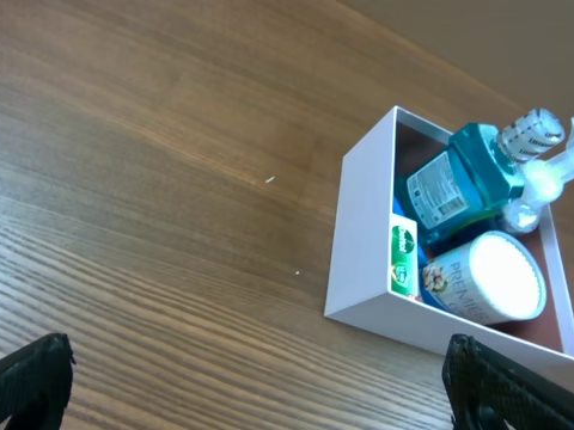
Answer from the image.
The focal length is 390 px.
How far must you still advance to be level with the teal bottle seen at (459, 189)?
0.247 m
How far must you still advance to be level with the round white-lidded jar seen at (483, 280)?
0.201 m
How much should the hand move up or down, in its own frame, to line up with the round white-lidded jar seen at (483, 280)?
0.122 m down
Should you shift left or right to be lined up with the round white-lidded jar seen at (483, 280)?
Right
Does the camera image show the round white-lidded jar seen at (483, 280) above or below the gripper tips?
Above
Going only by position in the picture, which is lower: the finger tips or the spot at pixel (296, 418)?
The spot at pixel (296, 418)
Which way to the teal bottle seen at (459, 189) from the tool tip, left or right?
Right
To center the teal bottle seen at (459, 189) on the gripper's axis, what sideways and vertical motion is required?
0.177 m right, 0.057 m down
